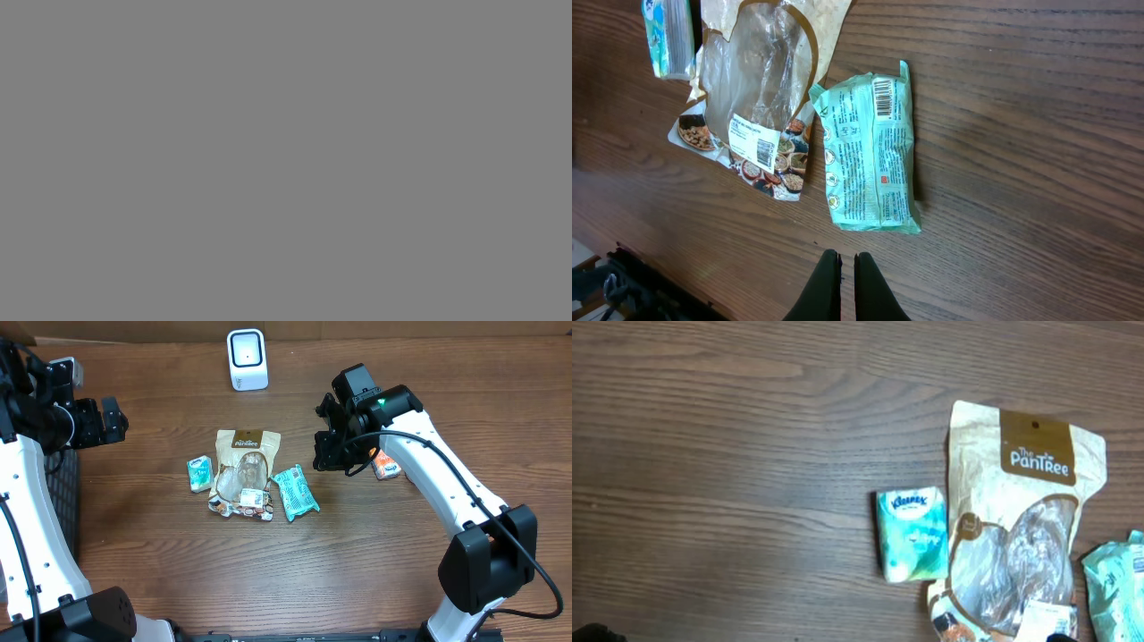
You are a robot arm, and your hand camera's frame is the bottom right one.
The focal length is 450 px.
Operator: Looking at the small tissue pack at (912, 533), how wide is it?
Robot: Around 0.056 m across.
Operator: How far away does the tan snack bag at (1020, 521) sit from the point where this was shot?
Robot: I'd estimate 0.376 m.
Operator: distance camera the small tissue pack at (912, 533)
Robot: Looks like 0.361 m.
